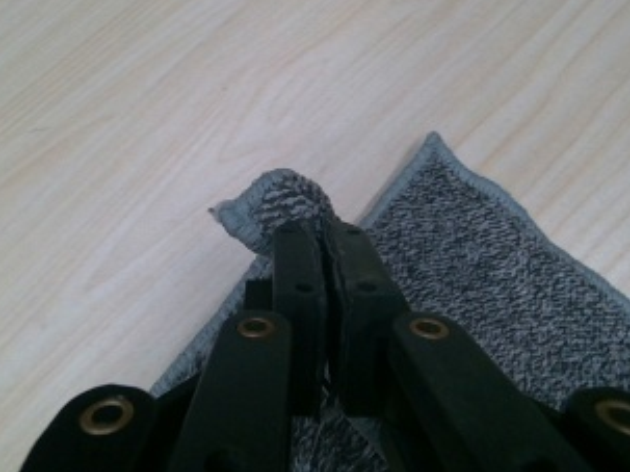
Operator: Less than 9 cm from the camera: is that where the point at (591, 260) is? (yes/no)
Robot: No.
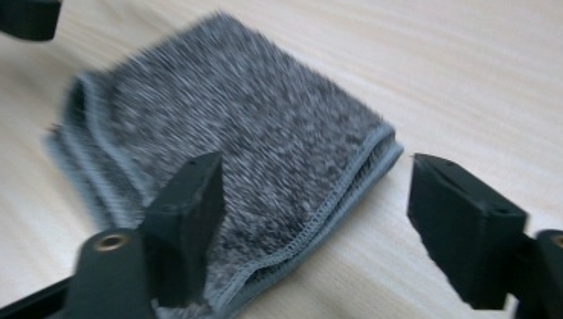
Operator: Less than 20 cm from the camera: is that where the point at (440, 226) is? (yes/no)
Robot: Yes.
